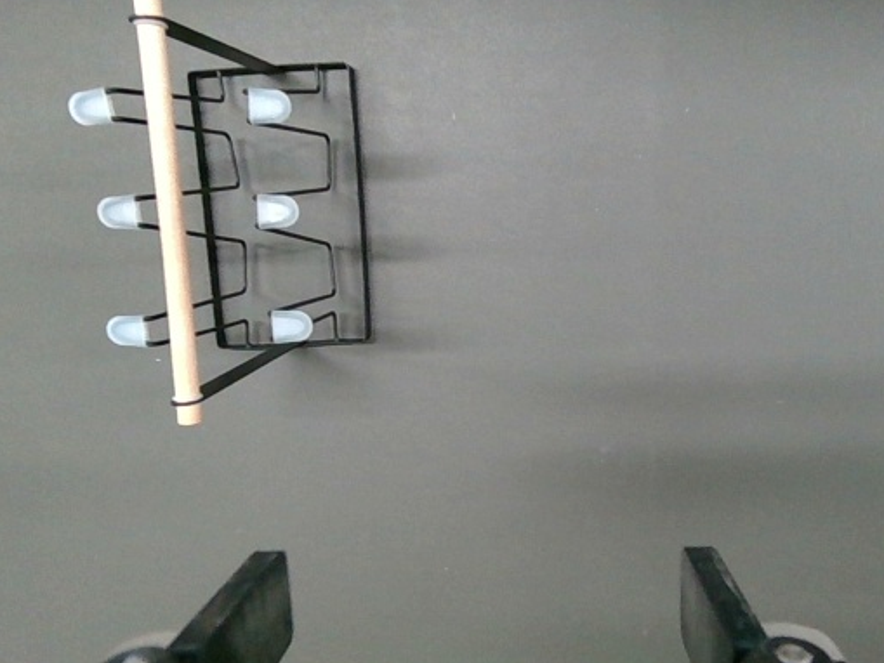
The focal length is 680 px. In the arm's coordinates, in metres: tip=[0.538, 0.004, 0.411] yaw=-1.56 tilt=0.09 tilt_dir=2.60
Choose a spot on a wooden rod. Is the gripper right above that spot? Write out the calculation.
Wooden rod: pixel (167, 203)
Spot straight below the gripper: (540, 332)
Offset right in the picture ≈ -0.190 m
Offset up in the picture ≈ 0.106 m
Picture right, in the arm's axes = (cos(yaw), sin(yaw)) = (cos(-1.56), sin(-1.56)) = (0.011, -1.000)
Picture up, in the arm's axes = (-sin(yaw), cos(yaw)) = (1.000, 0.011)
Move = offset right * picture right + offset up * picture up = -0.190 * (0.011, -1.000) + 0.106 * (1.000, 0.011) = (0.104, 0.191) m
Target = tip + move = (0.538, 0.004) + (0.104, 0.191) = (0.642, 0.195) m
Length of the move = sqrt(0.104^2 + 0.191^2) = 0.217 m
Lined up (within 0.02 m)? 0.217 >= 0.02, so no
